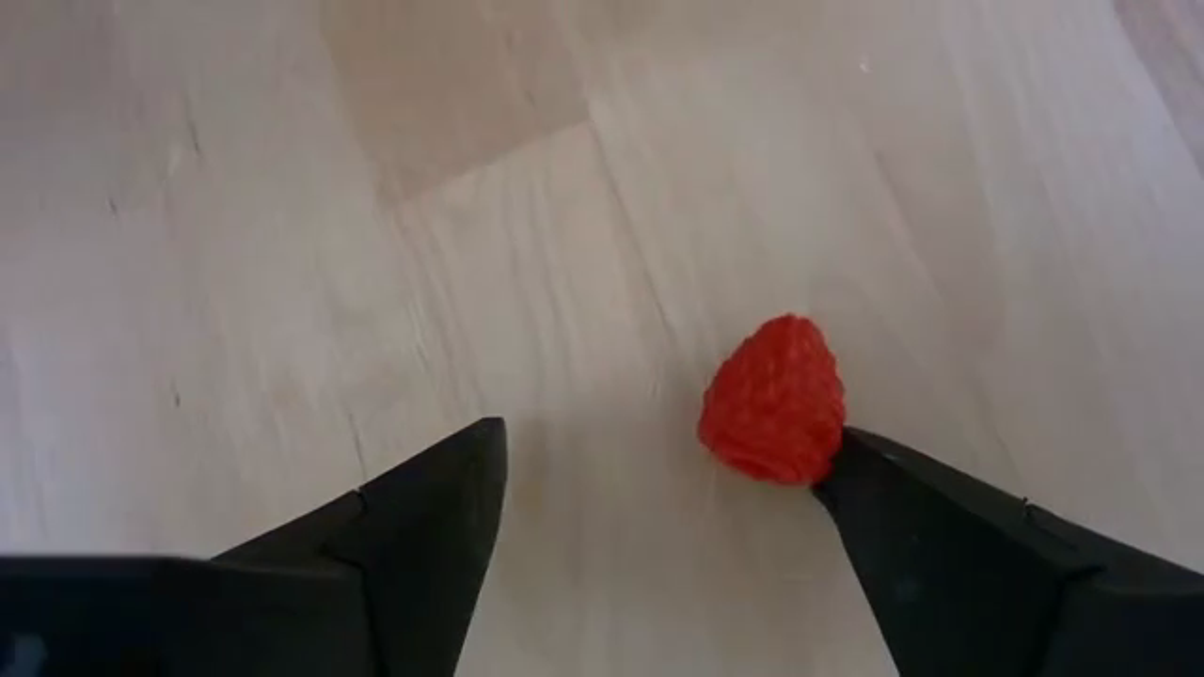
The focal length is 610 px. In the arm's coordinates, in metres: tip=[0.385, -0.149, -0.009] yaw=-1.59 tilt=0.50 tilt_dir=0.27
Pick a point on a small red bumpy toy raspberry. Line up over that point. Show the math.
Small red bumpy toy raspberry: at (772, 399)
Spot straight below the gripper: (663, 450)
Gap right in the picture: about 0.018 m
Gap up in the picture: about 0.008 m
Picture right, in the arm's axes = (cos(yaw), sin(yaw)) = (cos(-1.59), sin(-1.59)) = (-0.019, -1.000)
Picture up, in the arm's axes = (-sin(yaw), cos(yaw)) = (1.000, -0.019)
Move = gap right * picture right + gap up * picture up = 0.018 * (-0.019, -1.000) + 0.008 * (1.000, -0.019) = (0.008, -0.018) m
Goal = tip + move = (0.385, -0.149) + (0.008, -0.018) = (0.393, -0.167) m
Length of the move = sqrt(0.008^2 + (-0.018)^2) = 0.01970 m
Already lined up (within 0.02 m)? 0.01970 < 0.02, so yes
